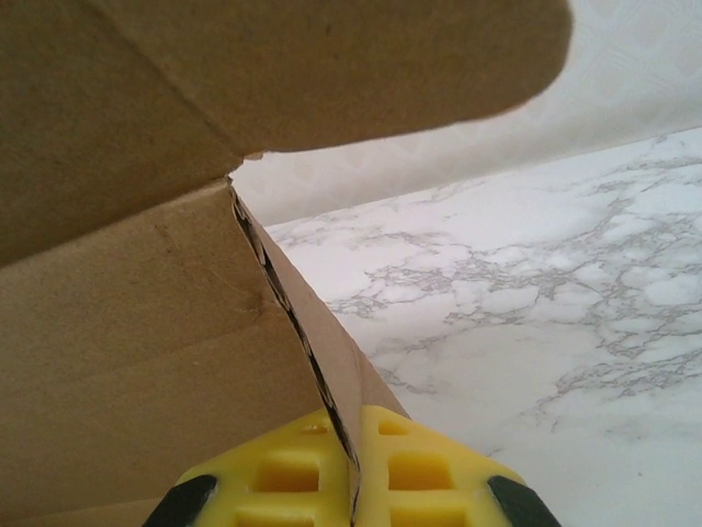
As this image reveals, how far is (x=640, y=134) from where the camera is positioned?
1.345 feet

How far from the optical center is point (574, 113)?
0.417m

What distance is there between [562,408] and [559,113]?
0.310m

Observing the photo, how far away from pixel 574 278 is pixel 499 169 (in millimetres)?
196

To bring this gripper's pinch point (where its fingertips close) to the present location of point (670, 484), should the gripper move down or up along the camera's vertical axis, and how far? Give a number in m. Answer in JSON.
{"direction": "down", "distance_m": 0.058}

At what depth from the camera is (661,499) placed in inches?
7.18

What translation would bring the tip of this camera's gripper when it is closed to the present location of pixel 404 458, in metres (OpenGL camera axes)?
(0.008, 0.005, 0.023)

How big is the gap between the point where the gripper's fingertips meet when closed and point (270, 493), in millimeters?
36

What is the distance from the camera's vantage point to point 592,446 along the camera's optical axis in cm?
20.8

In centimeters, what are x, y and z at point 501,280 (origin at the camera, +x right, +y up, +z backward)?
(11.2, -1.0, -31.9)

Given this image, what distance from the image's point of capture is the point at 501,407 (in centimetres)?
24.1

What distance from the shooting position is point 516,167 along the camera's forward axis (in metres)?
0.454

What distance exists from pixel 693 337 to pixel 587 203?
0.150 meters

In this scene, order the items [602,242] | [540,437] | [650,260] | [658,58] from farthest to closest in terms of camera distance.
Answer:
[658,58]
[602,242]
[650,260]
[540,437]

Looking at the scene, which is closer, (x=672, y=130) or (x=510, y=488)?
(x=510, y=488)

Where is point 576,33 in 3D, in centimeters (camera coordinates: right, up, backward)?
(19.8, 20.5, -37.5)

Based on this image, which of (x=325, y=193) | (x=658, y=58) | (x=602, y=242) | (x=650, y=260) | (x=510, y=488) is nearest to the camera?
(x=510, y=488)

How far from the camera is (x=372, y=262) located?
1.303ft

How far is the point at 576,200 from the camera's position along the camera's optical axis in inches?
14.21

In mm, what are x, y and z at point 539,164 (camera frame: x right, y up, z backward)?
(187, 102, -426)

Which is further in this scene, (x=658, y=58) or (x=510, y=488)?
(x=658, y=58)

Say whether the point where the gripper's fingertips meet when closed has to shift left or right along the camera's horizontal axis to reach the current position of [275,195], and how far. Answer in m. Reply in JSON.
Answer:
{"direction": "left", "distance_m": 0.093}

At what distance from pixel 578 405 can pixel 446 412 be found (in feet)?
0.229

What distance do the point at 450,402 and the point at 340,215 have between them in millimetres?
285

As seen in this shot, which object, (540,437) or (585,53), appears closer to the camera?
(540,437)

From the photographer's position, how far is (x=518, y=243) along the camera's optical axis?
13.56 inches

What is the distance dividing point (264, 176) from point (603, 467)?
0.437m
